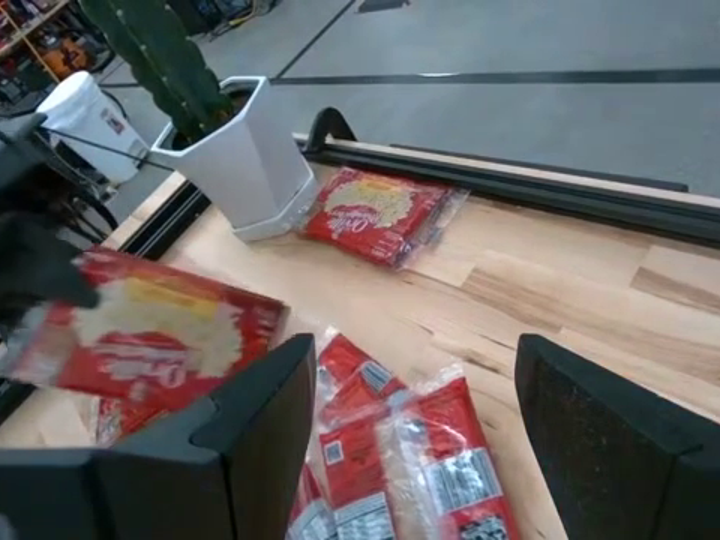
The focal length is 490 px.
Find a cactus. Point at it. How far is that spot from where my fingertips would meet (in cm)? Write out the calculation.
Where the fingertips would meet: at (421, 355), depth ≈ 10.9 cm
Cactus: at (138, 23), depth ≈ 42.9 cm
Ahead = object depth − fingertip depth = 42.9 − 10.9 = 32.0 cm
Right of the fingertips ≈ -22.0 cm
Down from the fingertips ≈ -24.0 cm
Total distance = √(ahead² + right² + down²) = √(32.0² + (-22.0)² + (-24.0)²) = 45.7 cm
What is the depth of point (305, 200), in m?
0.569
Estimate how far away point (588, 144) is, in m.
1.647
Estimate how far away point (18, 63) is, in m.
3.466
